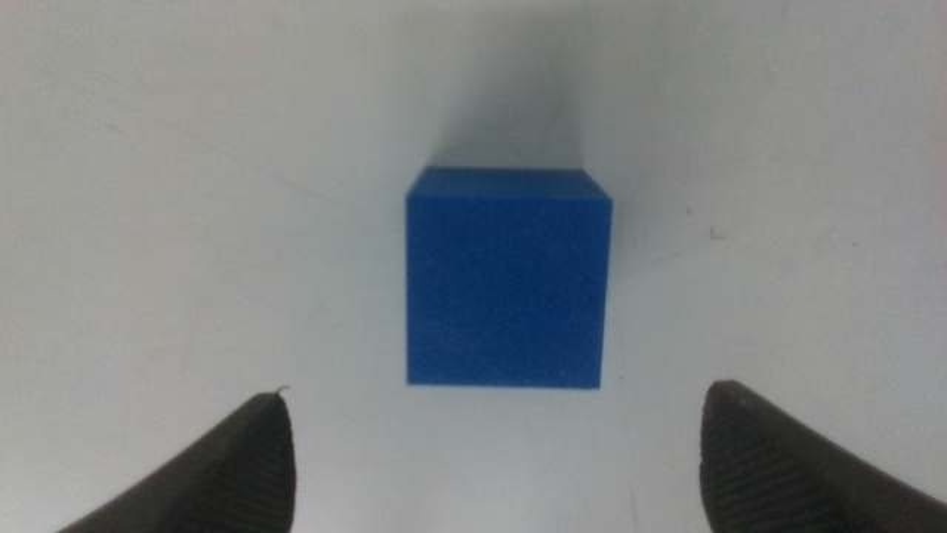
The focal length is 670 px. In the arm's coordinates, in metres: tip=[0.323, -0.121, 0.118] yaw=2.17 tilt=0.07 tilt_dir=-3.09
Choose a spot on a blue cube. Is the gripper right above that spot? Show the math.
Blue cube: pixel (508, 227)
Where the gripper would land: (482, 339)
Error right in the picture ≈ 0.007 m
Error up in the picture ≈ 0.027 m
Picture right, in the arm's axes = (cos(yaw), sin(yaw)) = (cos(2.17), sin(2.17)) = (-0.564, 0.826)
Picture up, in the arm's axes = (-sin(yaw), cos(yaw)) = (-0.826, -0.564)
Move = error right × picture right + error up × picture up = 0.007 × (-0.564, 0.826) + 0.027 × (-0.826, -0.564) = (-0.026, -0.009) m
Target = tip + move = (0.323, -0.121) + (-0.026, -0.009) = (0.297, -0.130) m
Distance to move = √((-0.026)² + (-0.009)²) = 0.028 m
Lined up (within 0.02 m)? 0.028 ≥ 0.02, so no
